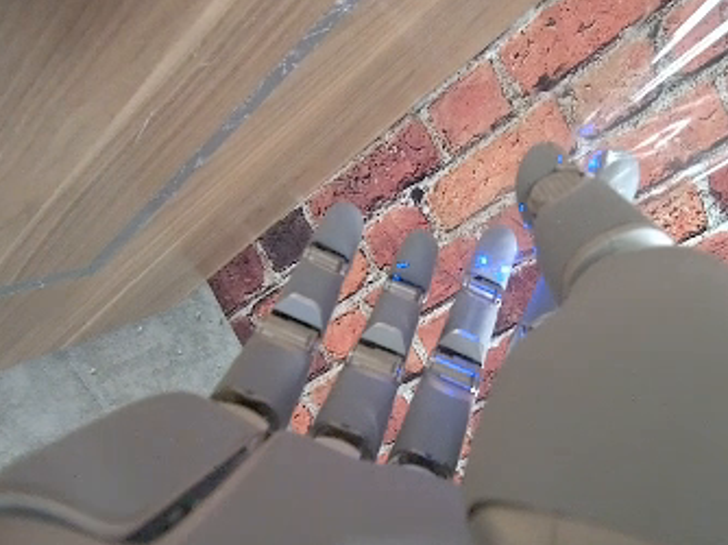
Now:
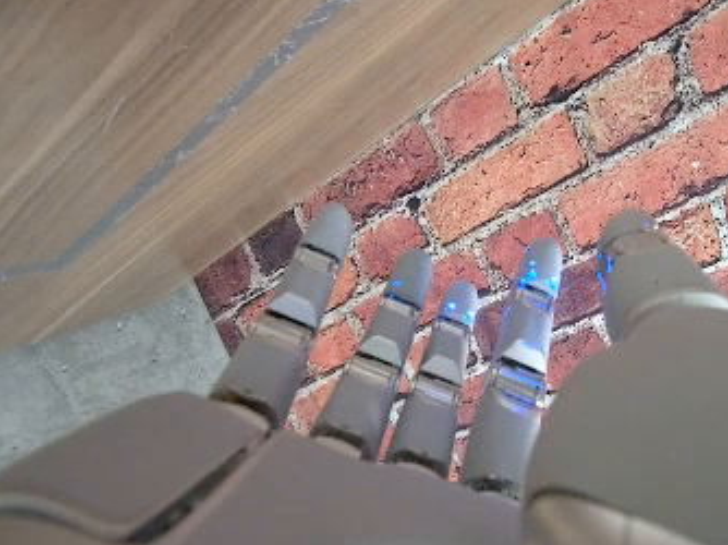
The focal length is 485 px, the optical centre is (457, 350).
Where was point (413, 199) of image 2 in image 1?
[415, 190]
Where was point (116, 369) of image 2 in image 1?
[139, 371]
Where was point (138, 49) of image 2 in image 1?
[167, 68]
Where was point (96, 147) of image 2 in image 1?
[128, 158]
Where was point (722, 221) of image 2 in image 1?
[706, 192]
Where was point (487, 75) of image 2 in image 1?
[478, 69]
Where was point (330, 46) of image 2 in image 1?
[331, 53]
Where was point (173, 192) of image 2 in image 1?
[191, 197]
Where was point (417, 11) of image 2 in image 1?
[409, 16]
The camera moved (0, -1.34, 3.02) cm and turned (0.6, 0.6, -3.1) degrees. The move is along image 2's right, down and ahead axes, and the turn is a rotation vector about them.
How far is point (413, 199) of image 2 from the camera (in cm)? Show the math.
In image 1: (415, 190)
Lens distortion: small, but non-square pixels can throw off triangulation
Depth ≈ 56.5 cm
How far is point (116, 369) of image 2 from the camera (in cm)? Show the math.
In image 1: (139, 371)
Lens distortion: small
Without the rotation = (139, 371) rotated by (-0.6, -0.6, 3.1) degrees = (131, 359)
Parallax in x = 131 − 116 = 15 px
Pixels from centre = 131 − 457 = -326 px
Depth = (focal length × move right − pixels from centre × move ahead) ÷ parallax = (485 × 0 − (-326) × 3.02) ÷ 15 = (0 − (-984.52)) ÷ 15 = 984.52 ÷ 15 = 65.6 cm
